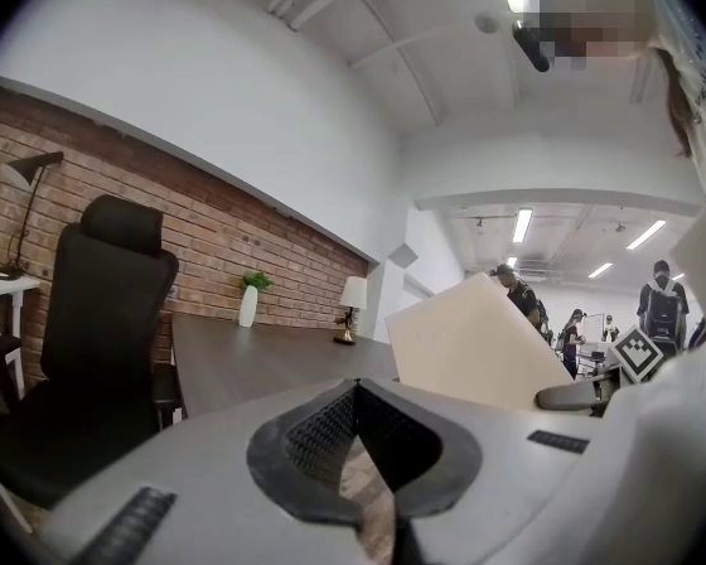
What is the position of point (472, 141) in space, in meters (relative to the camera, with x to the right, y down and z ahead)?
(1.238, -1.474, 1.516)

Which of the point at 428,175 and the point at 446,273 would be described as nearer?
the point at 428,175

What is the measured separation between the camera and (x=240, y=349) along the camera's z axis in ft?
1.750

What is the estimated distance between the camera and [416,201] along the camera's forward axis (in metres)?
1.838

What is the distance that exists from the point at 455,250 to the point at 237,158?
5065 millimetres

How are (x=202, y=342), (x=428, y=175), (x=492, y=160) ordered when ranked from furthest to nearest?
(x=428, y=175) → (x=492, y=160) → (x=202, y=342)

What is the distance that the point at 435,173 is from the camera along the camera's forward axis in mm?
1728

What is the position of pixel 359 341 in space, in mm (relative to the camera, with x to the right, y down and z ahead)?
(45, 386, 1220)

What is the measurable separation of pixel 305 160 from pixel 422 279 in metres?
2.193

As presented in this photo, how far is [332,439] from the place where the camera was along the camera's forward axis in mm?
80

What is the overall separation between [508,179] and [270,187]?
6.246ft

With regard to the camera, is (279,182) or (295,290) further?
(295,290)

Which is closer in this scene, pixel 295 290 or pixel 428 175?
pixel 295 290

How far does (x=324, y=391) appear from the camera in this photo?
0.091 m

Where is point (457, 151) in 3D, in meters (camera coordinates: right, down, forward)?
(1.083, -1.371, 1.608)

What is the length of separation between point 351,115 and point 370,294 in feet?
5.348

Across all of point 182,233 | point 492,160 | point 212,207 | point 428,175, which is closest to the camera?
point 182,233

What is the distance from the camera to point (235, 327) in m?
0.800

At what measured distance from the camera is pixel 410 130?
1.943 m

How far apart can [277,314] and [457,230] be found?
4229mm

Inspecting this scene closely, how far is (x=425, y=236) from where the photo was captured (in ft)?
8.782

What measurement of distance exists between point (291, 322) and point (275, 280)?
0.993ft

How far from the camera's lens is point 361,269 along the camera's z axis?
1782mm
